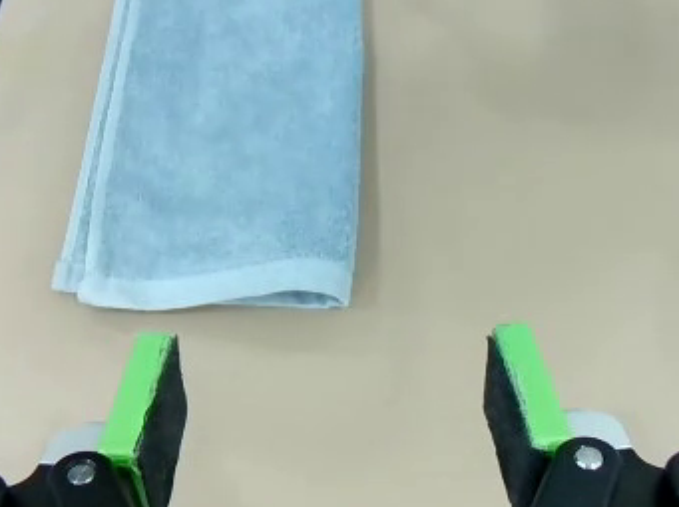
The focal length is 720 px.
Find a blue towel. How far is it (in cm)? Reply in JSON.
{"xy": [220, 173], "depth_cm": 42.9}
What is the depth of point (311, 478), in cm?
35.1
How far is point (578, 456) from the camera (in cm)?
9.8
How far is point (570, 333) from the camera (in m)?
0.379
